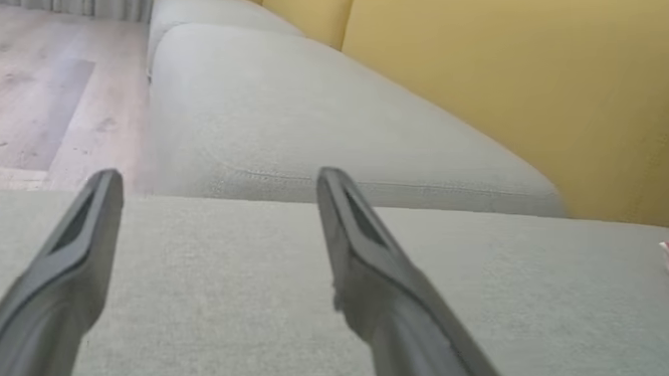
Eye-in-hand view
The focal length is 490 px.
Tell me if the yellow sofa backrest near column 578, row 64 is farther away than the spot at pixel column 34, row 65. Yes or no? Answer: no
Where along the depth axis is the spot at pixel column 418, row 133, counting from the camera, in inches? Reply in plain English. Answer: The depth of the spot at pixel column 418, row 133 is 31.2in.
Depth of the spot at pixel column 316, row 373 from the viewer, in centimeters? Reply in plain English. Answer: The spot at pixel column 316, row 373 lies at roughly 25.9cm from the camera.
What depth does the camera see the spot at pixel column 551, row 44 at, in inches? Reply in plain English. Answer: Measured from the camera, the spot at pixel column 551, row 44 is 35.4in away.
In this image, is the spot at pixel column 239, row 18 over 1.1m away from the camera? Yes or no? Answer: yes
